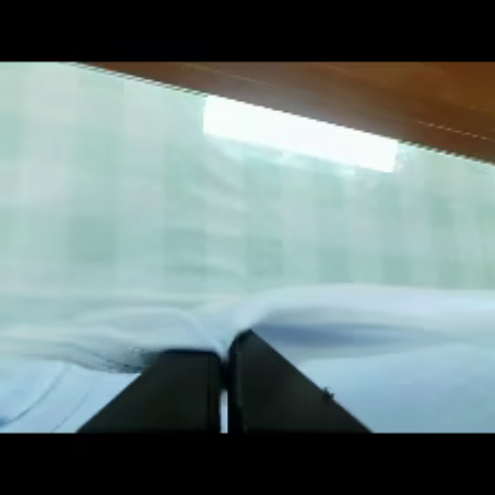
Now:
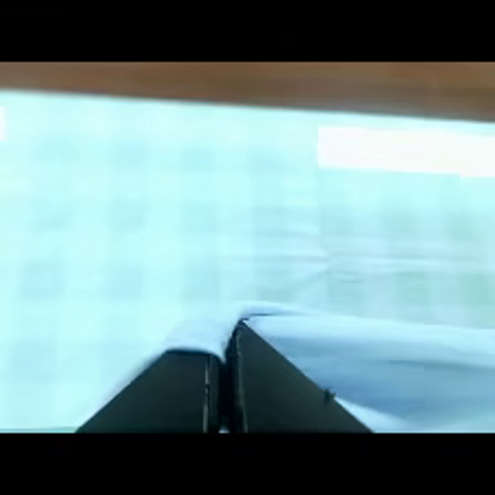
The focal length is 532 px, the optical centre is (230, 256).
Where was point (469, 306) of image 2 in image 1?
[390, 371]
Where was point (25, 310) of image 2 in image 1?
out of view
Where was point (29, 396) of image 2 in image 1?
out of view
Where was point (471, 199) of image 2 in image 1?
[399, 242]
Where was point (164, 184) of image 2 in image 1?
[26, 189]
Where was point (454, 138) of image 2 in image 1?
[385, 165]
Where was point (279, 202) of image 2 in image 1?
[185, 228]
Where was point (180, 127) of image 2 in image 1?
[55, 106]
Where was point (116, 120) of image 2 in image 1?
out of view
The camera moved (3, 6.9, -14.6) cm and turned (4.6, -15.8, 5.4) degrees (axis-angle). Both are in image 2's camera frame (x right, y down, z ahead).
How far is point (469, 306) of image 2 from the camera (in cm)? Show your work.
In image 1: (390, 371)
Lens distortion: small
Corrected for the turn = (390, 371) rotated by (-4.6, 15.8, -5.4) degrees = (590, 411)
Disparity in x = 590 − 469 = 121 px
Pixels from centre = 590 − 230 = 360 px
Depth = (focal length × move right − pixels from centre × move ahead) / disparity = (532 × 3 − 360 × (-14.6)) / 121 = (1596 − (-5256)) / 121 = 6852 / 121 = 56.6 cm
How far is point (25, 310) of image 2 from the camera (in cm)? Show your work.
In image 1: out of view, so can't triangulate
Depth by eye ≈ 49.2 cm
